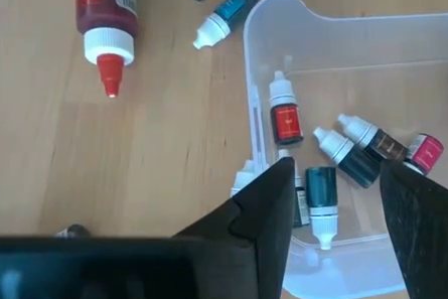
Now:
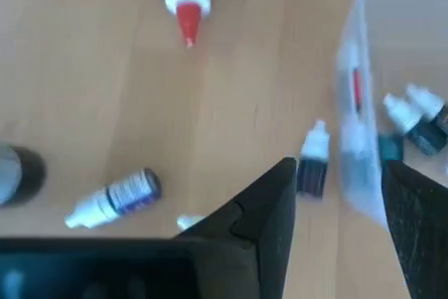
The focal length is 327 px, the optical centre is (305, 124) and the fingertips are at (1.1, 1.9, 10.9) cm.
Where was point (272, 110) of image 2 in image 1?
[202, 154]
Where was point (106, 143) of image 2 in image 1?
[38, 198]
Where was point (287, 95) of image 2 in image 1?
[217, 137]
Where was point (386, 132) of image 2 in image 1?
[320, 164]
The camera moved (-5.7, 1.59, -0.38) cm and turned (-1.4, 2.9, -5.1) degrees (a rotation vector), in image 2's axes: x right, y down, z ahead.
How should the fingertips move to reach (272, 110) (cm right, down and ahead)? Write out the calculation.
Match in image 1: (202, 154)
Lens distortion: small
Corrected for the turn = (202, 154) rotated by (1.4, -2.9, 5.1) degrees = (182, 136)
Disparity in x = 182 - 272 = -90 px
Pixels from centre = 182 - 305 = -123 px
Depth = (focal length * move right - pixels from centre * move ahead) / disparity = (327 * (-5.7) - (-123) * (-0.38)) / (-90) = (-1863.9 - 46.74) / (-90) = -1910.64 / (-90) = 21.2 cm
Right of the camera = (x - centre x) * depth / focal length = (272 - 305) * 21.2 / 327 = -2.1 cm
Down from the camera = (y - centre y) * depth / focal length = (110 - 124) * 21.2 / 327 = -0.9 cm
From the fingertips = (right, down, depth) - fingertips = (-2.1, -0.9, 21.2) - (1.1, 1.9, 10.9) = (-3.2, -2.8, 10.3) cm
Between the fingers? no
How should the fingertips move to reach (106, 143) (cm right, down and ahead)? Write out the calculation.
Match in image 1: (38, 198)
Lens distortion: small
Corrected for the turn = (38, 198) rotated by (1.4, -2.9, 5.1) degrees = (5, 167)
Disparity in x = 5 - 106 = -101 px
Pixels from centre = 5 - 305 = -300 px
Depth = (focal length * move right - pixels from centre * move ahead) / disparity = (327 * (-5.7) - (-300) * (-0.38)) / (-101) = (-1863.9 - 114) / (-101) = -1977.9 / (-101) = 19.6 cm
Right of the camera = (x - centre x) * depth / focal length = (106 - 305) * 19.6 / 327 = -11.9 cm
Down from the camera = (y - centre y) * depth / focal length = (143 - 124) * 19.6 / 327 = 1.1 cm
From the fingertips = (right, down, depth) - fingertips = (-11.9, 1.1, 19.6) - (1.1, 1.9, 10.9) = (-13.0, -0.8, 8.7) cm
Between the fingers? no
